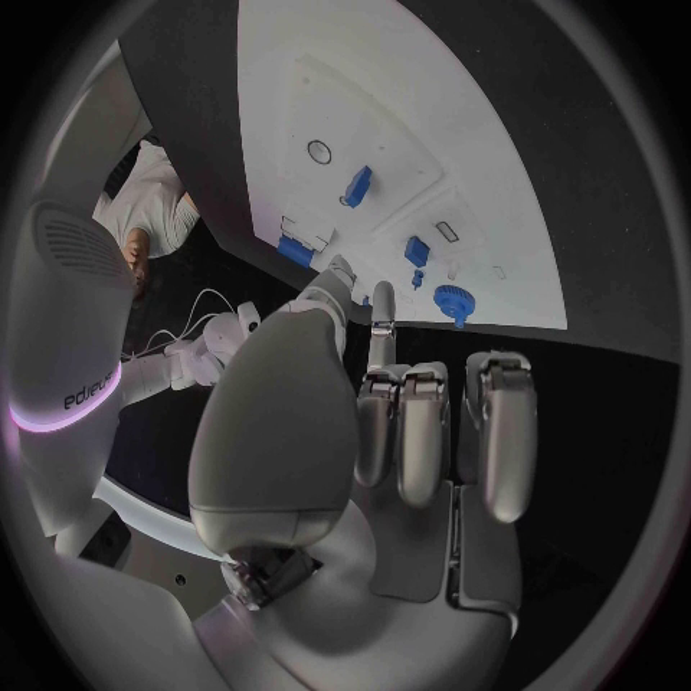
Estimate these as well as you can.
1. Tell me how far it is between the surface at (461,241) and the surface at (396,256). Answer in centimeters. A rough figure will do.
About 9 centimeters.
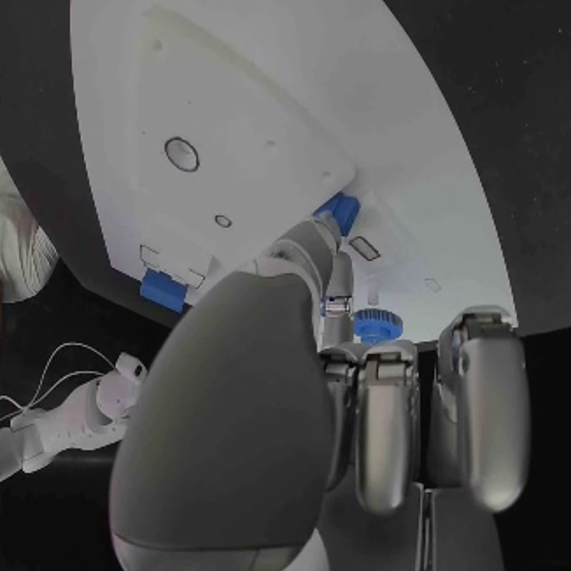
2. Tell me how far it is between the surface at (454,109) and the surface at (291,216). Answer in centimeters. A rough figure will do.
About 10 centimeters.
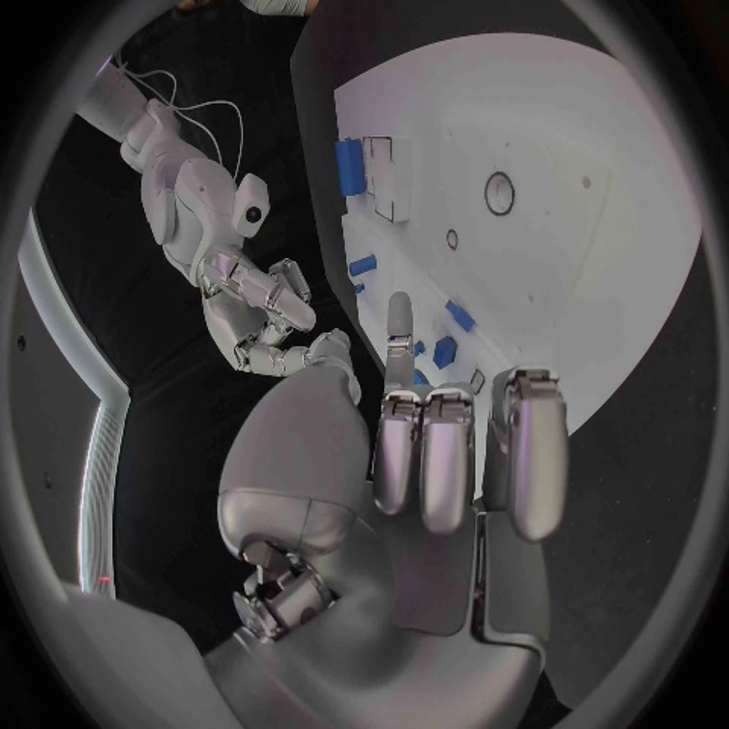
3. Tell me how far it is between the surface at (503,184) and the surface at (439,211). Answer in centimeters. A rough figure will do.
About 6 centimeters.
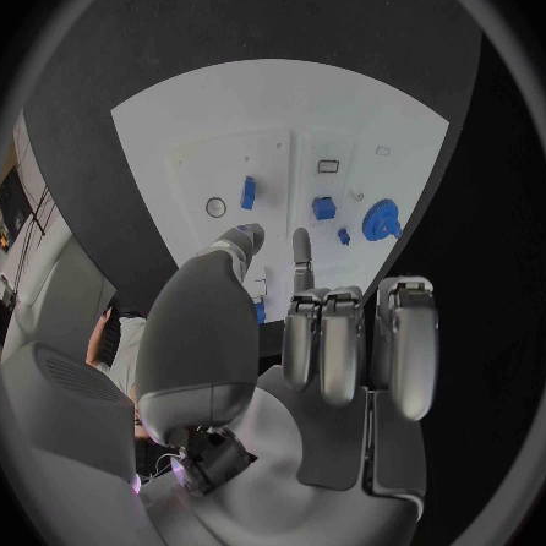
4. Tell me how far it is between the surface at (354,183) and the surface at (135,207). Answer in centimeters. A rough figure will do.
About 26 centimeters.
